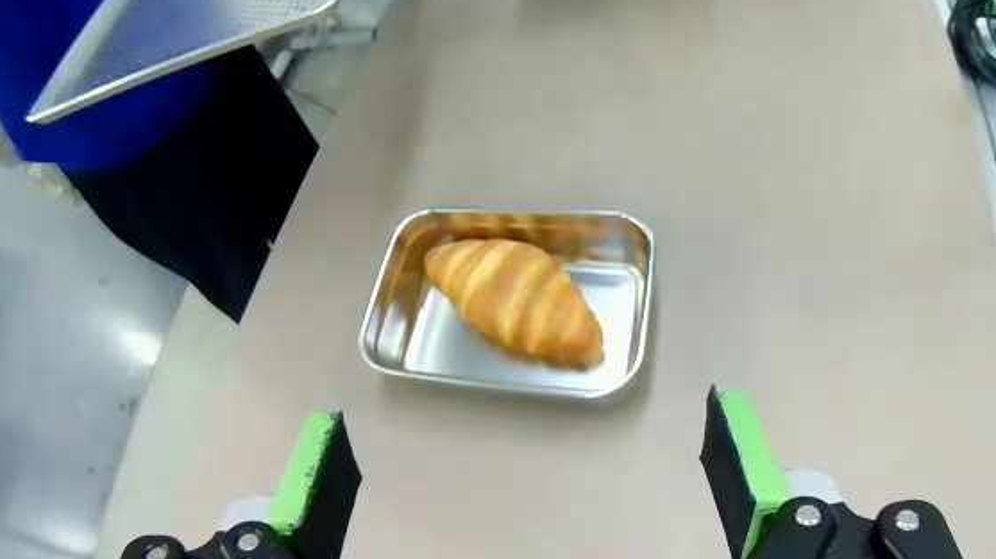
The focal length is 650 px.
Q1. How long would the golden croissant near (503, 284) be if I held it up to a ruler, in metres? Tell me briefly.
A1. Along its longest axis, the golden croissant near (503, 284) measures 0.119 m.

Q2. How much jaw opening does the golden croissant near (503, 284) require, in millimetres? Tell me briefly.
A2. A gripper closing on the golden croissant near (503, 284) needs an opening of about 68 mm.

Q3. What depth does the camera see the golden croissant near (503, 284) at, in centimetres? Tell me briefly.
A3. The distance between the lens and the golden croissant near (503, 284) is 42.4 cm.

